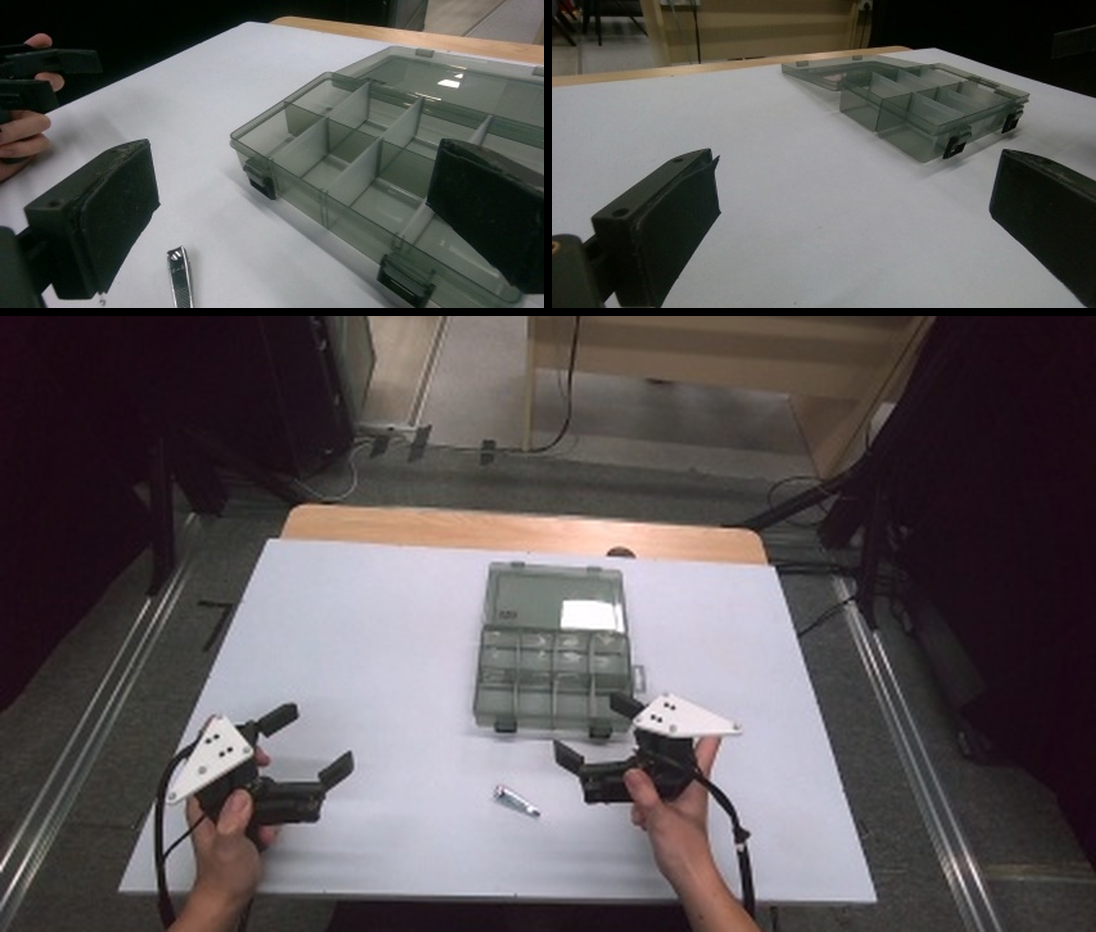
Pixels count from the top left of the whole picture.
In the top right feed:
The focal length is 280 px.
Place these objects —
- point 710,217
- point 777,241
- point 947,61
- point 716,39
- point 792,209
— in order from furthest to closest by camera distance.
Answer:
point 716,39 > point 947,61 > point 792,209 > point 777,241 > point 710,217

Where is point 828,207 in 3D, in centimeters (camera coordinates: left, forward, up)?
(-0.3, 20.4, -3.9)

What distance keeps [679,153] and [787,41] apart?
1.62 m

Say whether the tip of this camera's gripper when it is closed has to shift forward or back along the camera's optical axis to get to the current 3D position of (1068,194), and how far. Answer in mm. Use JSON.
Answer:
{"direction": "back", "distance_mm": 52}

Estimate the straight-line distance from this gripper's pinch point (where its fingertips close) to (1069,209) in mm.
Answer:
68

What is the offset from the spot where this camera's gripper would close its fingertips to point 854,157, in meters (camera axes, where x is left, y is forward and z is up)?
(-0.018, 0.149, -0.001)

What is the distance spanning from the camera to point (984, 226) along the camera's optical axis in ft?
0.67

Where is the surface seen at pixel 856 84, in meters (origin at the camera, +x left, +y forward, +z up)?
(-0.039, 0.333, 0.084)

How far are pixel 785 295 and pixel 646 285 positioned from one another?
99 millimetres

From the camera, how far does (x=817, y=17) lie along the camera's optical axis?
1.72 metres

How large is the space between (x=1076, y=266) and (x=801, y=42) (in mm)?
1857

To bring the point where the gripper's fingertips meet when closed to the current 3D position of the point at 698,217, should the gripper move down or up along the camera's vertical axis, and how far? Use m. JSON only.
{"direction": "down", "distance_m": 0.017}

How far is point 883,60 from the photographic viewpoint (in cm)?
52.0

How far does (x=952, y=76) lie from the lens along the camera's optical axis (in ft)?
1.32

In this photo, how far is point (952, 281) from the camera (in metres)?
0.17

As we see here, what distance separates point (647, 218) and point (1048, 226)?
3.48 inches

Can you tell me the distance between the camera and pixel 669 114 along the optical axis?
0.29 m

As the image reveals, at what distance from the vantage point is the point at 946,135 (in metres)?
0.25

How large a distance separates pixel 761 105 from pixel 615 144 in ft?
0.49

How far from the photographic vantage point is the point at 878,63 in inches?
20.31

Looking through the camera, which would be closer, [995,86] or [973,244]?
[973,244]

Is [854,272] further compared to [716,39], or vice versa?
[716,39]

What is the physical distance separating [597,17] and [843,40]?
100.78 inches

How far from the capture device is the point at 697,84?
0.36m

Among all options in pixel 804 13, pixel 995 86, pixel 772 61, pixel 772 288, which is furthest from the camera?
pixel 804 13

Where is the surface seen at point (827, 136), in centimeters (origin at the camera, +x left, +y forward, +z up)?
(-0.3, 28.6, 1.8)
